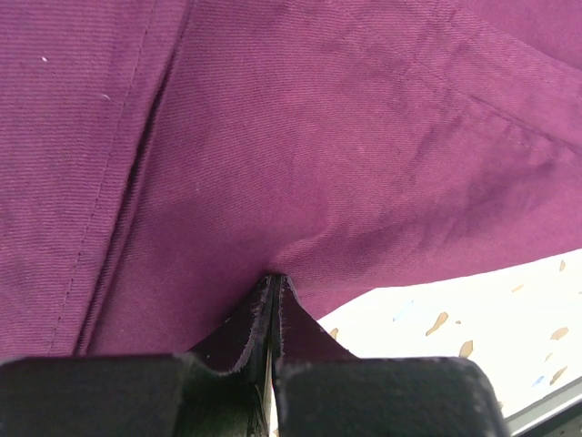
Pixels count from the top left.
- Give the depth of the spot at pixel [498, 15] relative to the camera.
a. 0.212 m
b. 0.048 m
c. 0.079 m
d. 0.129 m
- d.
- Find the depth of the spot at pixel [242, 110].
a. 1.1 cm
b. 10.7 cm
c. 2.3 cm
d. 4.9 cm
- b.
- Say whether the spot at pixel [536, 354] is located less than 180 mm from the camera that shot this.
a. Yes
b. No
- b.
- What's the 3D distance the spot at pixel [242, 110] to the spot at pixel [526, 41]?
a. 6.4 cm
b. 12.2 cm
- b.
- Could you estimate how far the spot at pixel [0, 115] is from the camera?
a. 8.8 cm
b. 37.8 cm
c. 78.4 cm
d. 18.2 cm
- a.
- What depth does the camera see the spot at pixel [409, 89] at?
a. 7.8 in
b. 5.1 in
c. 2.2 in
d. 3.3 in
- b.
